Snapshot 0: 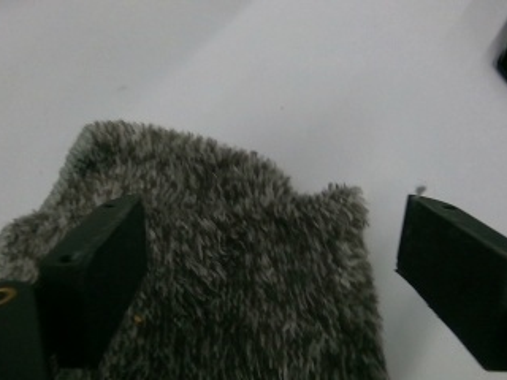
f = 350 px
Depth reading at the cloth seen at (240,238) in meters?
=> Approximately 0.114 m.
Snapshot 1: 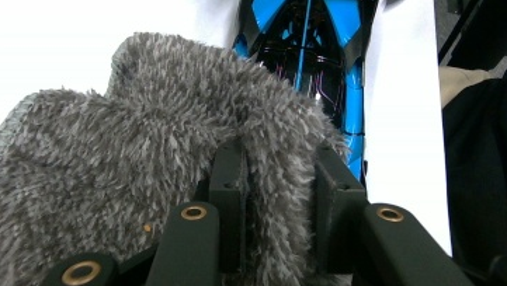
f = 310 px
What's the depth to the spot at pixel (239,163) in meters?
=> It's 0.083 m away.
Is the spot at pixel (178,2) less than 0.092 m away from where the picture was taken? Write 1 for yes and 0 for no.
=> 0
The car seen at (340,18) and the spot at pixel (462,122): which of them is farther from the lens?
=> Looks like the spot at pixel (462,122).
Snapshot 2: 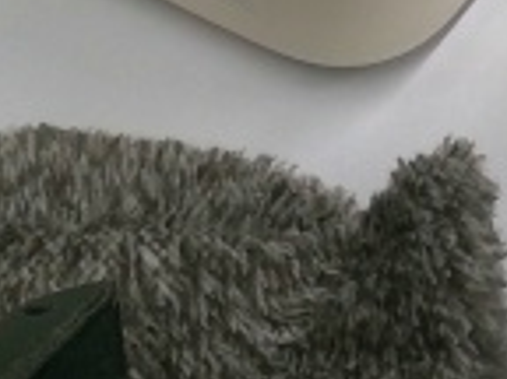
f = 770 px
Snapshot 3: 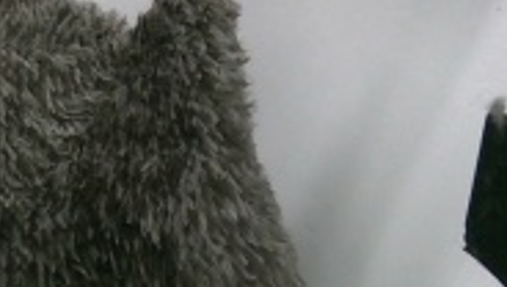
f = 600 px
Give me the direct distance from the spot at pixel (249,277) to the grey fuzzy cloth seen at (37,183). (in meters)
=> Roughly 0.048 m in a straight line.
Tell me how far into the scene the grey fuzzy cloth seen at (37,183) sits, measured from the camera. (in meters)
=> Close to 0.120 m.
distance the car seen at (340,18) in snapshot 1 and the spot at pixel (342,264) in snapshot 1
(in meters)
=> roughly 0.116 m
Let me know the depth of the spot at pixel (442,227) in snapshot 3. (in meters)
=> Estimated at 0.161 m.
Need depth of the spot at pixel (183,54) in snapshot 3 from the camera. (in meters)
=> 0.118 m.
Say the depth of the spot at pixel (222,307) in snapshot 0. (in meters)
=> The spot at pixel (222,307) in snapshot 0 sits about 0.102 m away.
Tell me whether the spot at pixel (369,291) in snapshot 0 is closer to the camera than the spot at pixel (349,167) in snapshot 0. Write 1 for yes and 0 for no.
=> 1
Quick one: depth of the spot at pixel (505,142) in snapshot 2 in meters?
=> Looks like 0.180 m.
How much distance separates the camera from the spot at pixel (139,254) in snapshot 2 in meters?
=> It's roughly 0.139 m from the lens.
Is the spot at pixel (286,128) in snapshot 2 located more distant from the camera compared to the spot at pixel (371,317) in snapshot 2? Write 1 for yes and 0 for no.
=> 1
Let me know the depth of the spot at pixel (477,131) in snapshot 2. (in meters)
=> Roughly 0.183 m from the viewpoint.
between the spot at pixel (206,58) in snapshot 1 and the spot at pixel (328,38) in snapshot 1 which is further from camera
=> The spot at pixel (328,38) in snapshot 1 is the more distant one.
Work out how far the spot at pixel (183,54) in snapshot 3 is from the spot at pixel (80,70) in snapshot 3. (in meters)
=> That's roughly 0.030 m.
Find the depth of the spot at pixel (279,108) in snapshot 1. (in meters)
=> Estimated at 0.090 m.
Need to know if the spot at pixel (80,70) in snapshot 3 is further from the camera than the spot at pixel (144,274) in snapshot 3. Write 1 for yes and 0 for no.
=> 1
